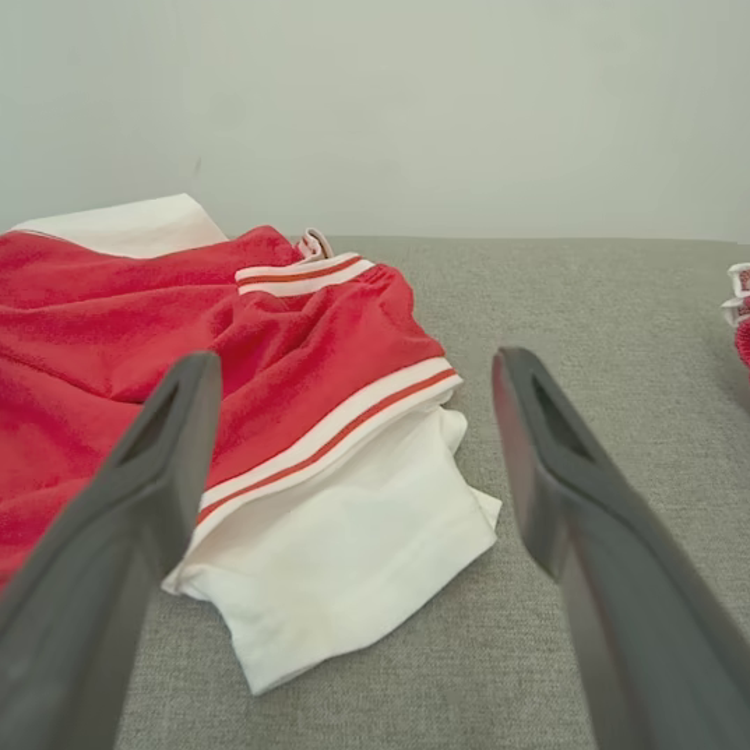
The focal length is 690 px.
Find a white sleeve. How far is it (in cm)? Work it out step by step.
Position in the image: (333, 553)
Edge pixels: (225, 619), (466, 486)
Size in pixels = sqrt((466 - 225)^2 + (619 - 486)^2) = 275 px
Physical size ≈ 9.1 cm
Distance from the camera = focal length * physical size / size in pixels = 690 * 9.1 / 275 = 22.8 cm
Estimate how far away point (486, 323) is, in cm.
37.1
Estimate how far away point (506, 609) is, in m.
0.23
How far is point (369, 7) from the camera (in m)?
0.59
